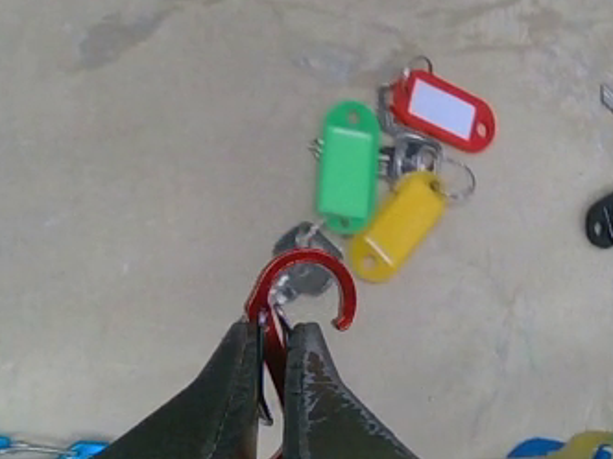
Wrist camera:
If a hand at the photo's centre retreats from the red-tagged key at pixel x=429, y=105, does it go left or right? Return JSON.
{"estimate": "left"}
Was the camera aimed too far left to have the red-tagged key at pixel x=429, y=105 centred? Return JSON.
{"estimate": "yes"}
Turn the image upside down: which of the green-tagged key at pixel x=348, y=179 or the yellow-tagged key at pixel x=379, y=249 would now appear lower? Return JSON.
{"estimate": "the green-tagged key"}
